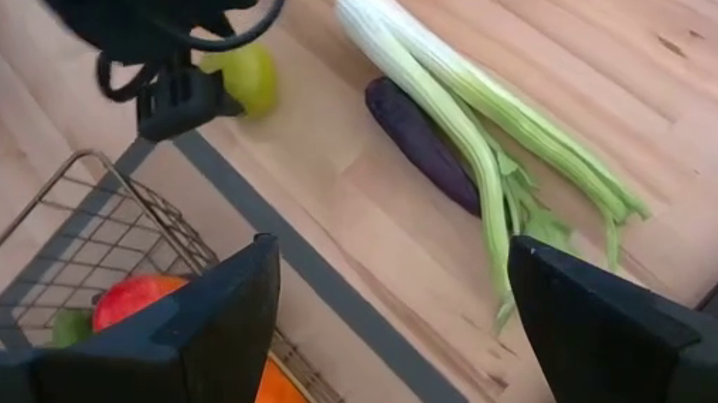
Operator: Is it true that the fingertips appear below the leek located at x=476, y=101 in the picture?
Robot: Yep.
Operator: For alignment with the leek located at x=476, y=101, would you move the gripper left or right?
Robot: right
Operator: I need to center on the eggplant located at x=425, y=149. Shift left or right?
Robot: Should be right.
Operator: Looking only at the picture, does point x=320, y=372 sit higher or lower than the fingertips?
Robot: Point x=320, y=372 is lower in the picture.
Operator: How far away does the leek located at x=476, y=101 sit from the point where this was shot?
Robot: Estimated at 37.1 centimetres.
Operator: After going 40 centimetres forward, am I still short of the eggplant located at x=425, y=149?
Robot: nope
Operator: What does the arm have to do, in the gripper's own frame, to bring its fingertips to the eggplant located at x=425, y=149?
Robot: It's 4.3 centimetres to the right, 5.6 centimetres down and 26.4 centimetres forward in the gripper's frame.
